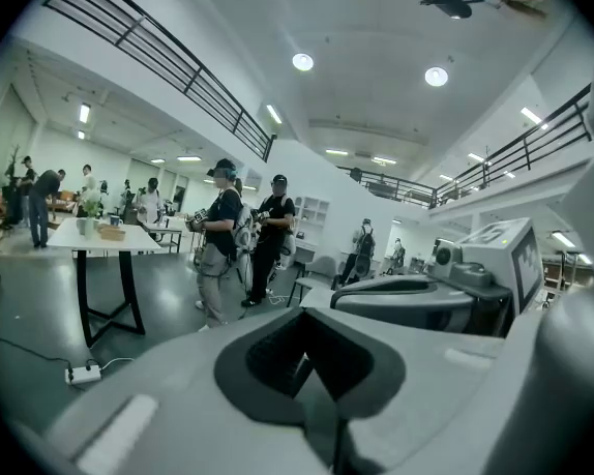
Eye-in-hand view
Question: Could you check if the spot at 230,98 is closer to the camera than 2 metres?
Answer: no

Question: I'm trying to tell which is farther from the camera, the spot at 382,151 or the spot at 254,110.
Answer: the spot at 382,151

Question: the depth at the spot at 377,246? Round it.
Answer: 3.5 metres

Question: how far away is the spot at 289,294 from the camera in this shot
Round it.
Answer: 2.4 metres

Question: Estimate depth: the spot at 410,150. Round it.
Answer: 5.0 metres

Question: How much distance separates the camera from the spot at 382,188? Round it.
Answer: 4.7 metres

